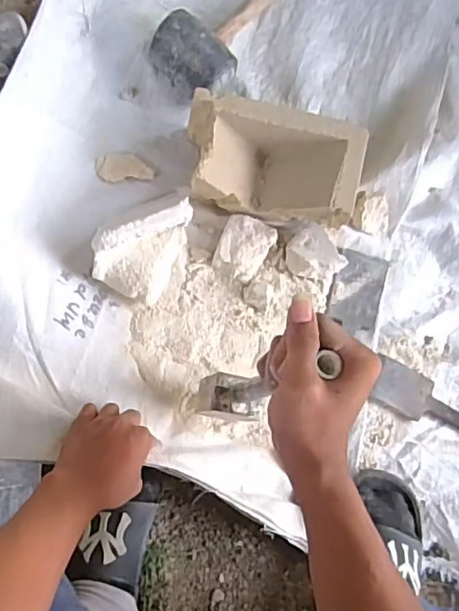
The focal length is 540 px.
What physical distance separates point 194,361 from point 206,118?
0.917 feet

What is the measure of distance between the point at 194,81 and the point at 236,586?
1.947ft

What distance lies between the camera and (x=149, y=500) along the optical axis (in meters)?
0.562

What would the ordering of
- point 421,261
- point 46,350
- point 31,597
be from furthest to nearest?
point 421,261 > point 46,350 > point 31,597

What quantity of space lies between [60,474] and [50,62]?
48.5 centimetres

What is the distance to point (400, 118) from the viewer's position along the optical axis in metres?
0.761

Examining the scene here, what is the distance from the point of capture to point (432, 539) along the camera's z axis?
694 mm

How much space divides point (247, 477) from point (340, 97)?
1.625 ft

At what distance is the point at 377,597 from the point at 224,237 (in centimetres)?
43.9

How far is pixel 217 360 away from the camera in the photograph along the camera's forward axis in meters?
0.668

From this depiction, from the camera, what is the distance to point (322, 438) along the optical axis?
14.99 inches

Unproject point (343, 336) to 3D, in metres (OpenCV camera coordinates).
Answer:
(0.076, 0.024, 0.394)

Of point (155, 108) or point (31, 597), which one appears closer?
point (31, 597)

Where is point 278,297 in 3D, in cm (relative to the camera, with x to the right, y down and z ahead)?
(5.5, -0.7, 69.5)

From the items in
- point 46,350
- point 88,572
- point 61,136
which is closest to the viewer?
point 88,572

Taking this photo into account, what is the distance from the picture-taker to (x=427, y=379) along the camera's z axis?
2.357ft

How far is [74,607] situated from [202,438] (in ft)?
0.789

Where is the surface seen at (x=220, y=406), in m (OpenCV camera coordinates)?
(-0.012, 0.105, 0.555)

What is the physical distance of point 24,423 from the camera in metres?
0.523

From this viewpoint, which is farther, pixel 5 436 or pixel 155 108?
pixel 155 108

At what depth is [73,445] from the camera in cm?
50.3

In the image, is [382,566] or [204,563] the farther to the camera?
[204,563]

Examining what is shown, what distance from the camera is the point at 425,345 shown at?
0.738 meters
